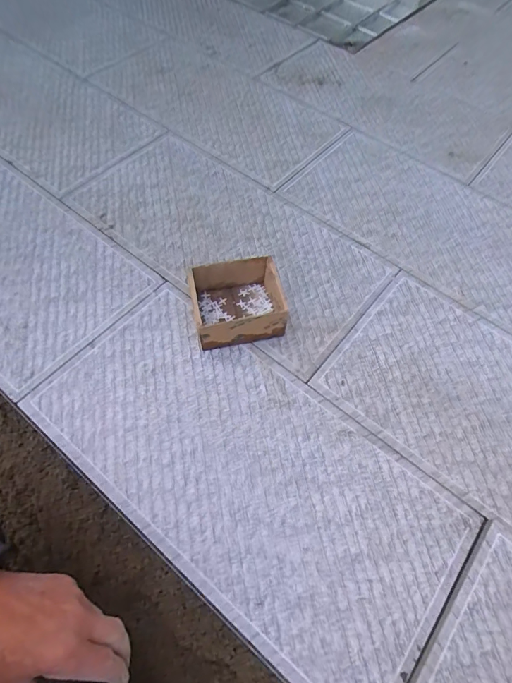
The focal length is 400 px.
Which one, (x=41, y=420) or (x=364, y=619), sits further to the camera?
(x=41, y=420)

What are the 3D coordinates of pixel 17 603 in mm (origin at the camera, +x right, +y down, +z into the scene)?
(-180, 198, 301)

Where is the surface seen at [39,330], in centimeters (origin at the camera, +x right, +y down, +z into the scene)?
(-34.0, -1.7, 62.7)

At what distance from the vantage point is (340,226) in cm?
78.5

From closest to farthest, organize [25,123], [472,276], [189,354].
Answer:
1. [189,354]
2. [472,276]
3. [25,123]

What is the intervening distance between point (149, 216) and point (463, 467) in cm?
67.4

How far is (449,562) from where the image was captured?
505 millimetres

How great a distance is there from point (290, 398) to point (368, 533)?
20.7 cm

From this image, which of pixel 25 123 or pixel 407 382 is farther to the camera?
pixel 25 123

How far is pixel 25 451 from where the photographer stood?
0.547 metres

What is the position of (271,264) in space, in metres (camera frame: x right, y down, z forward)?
(0.025, -0.122, 0.636)

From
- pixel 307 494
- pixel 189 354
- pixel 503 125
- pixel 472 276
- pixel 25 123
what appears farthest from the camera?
pixel 503 125

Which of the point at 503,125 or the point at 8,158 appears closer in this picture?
the point at 8,158

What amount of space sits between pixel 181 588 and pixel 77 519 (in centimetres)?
16.0

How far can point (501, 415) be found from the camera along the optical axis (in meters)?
0.604

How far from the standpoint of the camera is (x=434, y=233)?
782 mm

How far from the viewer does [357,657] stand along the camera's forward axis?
0.454 m

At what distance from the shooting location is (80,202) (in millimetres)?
769

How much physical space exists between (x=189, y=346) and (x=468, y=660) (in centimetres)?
52.5

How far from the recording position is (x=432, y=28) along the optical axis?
47.55 inches

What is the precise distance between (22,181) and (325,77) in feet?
2.612

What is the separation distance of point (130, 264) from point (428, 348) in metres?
0.530

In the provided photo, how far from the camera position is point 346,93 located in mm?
1018
